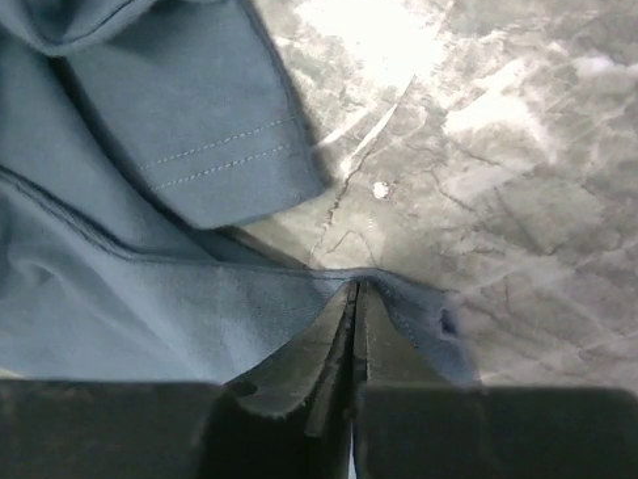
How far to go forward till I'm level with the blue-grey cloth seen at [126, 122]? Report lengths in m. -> 0.023
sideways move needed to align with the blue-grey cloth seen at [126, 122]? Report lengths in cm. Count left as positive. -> 5.9
